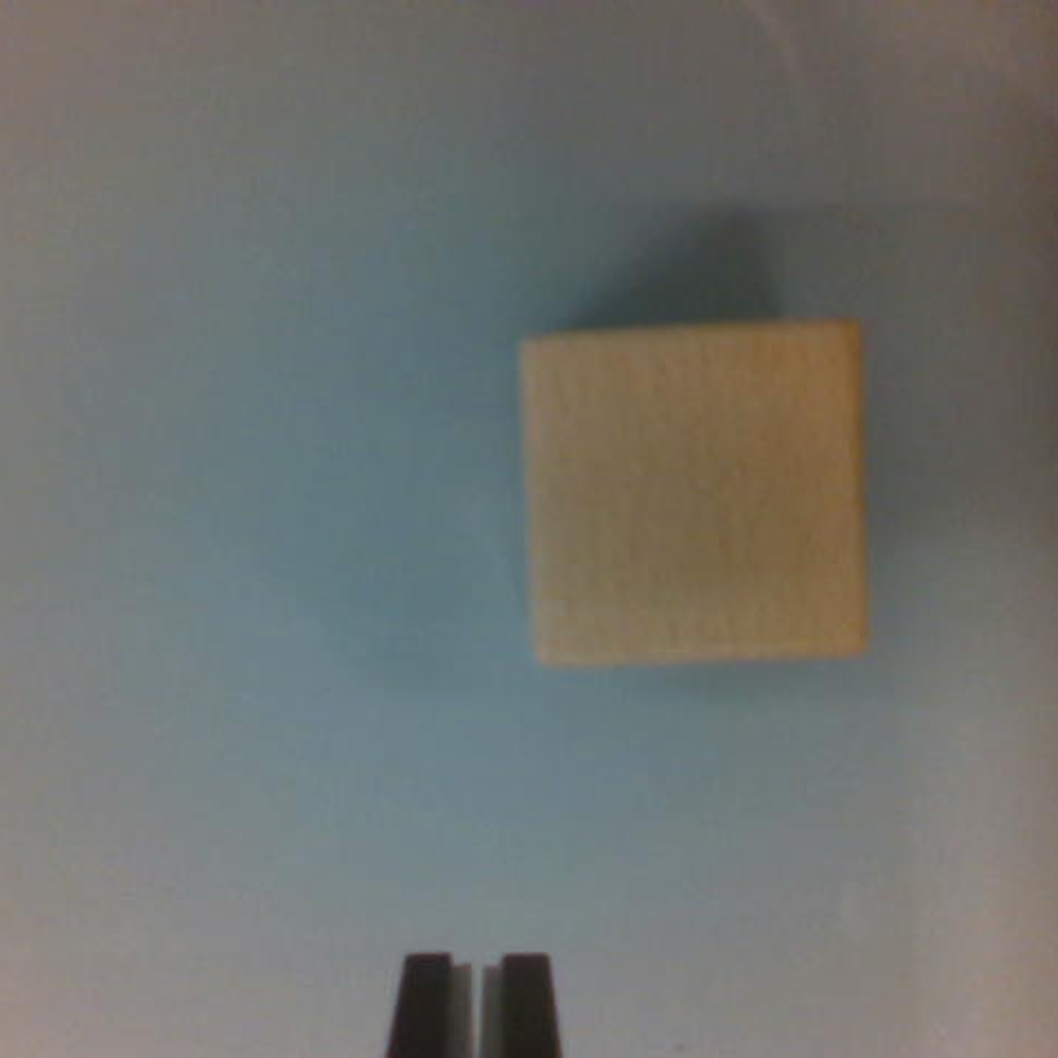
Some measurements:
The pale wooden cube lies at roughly 17.6 cm from the camera.
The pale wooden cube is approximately 4.4 cm in width.
